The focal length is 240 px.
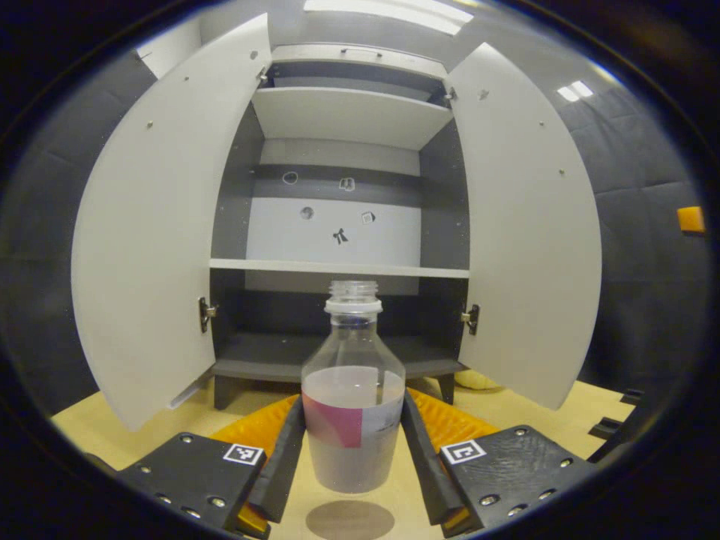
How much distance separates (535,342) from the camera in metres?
0.260

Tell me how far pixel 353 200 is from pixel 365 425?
0.669 metres

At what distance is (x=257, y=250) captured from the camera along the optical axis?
63.2 centimetres

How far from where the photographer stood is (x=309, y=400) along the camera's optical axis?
0.340ft

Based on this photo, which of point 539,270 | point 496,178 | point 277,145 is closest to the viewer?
point 539,270

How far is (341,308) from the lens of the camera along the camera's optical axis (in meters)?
0.108

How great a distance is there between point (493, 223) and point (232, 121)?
0.547 meters

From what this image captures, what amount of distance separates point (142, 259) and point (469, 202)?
21.97 inches

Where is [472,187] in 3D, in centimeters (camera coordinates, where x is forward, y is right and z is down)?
(43.3, 23.7, -19.6)

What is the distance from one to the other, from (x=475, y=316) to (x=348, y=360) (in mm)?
383

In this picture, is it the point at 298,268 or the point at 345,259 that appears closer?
the point at 298,268

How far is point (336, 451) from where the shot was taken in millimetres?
95

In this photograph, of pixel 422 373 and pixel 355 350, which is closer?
pixel 355 350

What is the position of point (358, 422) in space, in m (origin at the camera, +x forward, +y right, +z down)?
(0.094, 0.000, 0.084)

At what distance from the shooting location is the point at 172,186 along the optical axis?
0.701 ft

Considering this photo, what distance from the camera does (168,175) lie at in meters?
0.197

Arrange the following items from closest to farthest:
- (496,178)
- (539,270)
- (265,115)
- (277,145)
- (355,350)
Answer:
(355,350)
(539,270)
(496,178)
(265,115)
(277,145)

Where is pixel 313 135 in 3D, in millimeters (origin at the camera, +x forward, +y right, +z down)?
(638, -141, -486)

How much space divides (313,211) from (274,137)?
33.2 cm

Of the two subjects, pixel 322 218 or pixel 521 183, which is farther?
pixel 322 218

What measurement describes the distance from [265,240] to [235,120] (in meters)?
0.385

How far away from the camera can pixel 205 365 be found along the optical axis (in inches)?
12.20

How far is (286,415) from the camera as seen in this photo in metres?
0.102
